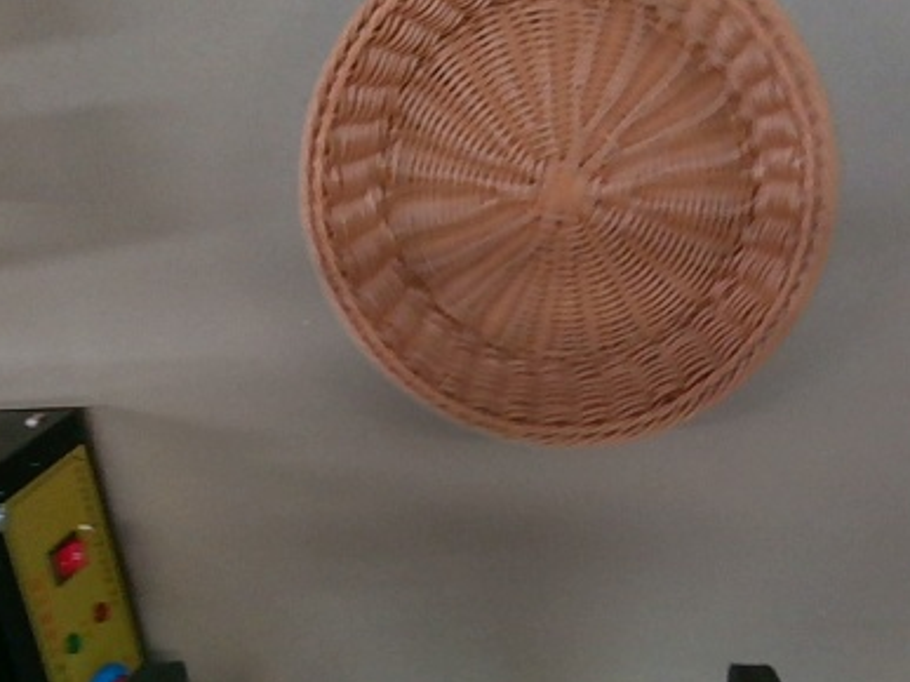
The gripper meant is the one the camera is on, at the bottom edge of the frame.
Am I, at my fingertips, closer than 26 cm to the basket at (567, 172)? Nope
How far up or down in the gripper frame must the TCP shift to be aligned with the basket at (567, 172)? Up: 11.4 cm
